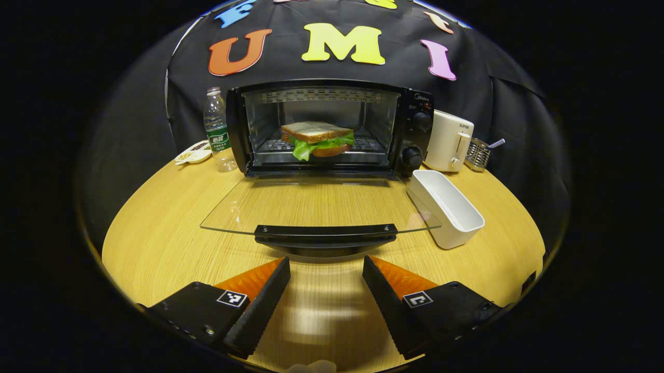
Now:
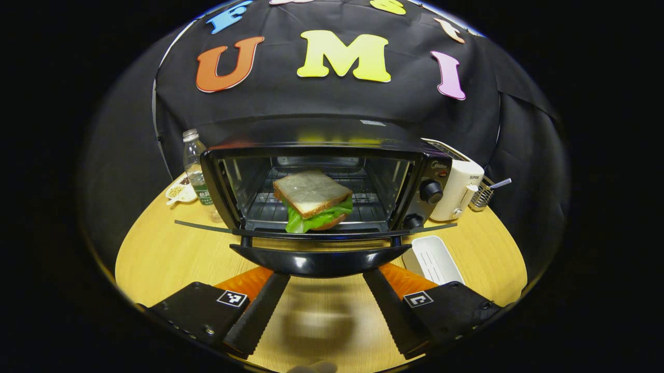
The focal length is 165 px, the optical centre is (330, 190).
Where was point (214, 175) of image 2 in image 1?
[235, 105]
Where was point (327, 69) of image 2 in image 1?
[328, 54]
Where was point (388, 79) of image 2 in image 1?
[382, 61]
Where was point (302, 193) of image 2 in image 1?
[307, 129]
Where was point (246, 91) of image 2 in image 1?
[256, 74]
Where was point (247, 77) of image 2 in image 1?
[257, 62]
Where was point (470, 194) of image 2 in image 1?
[464, 143]
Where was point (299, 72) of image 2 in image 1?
[303, 57]
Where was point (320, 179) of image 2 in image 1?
[324, 124]
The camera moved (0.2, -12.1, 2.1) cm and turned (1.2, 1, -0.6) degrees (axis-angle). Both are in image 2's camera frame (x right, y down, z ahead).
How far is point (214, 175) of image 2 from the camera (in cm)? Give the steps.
Match in image 1: (235, 105)
Lens distortion: too large to triangulate
Estimated depth ≈ 17.4 cm
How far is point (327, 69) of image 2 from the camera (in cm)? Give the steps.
Match in image 1: (328, 54)
Lens distortion: too large to triangulate
Estimated depth ≈ 41.7 cm
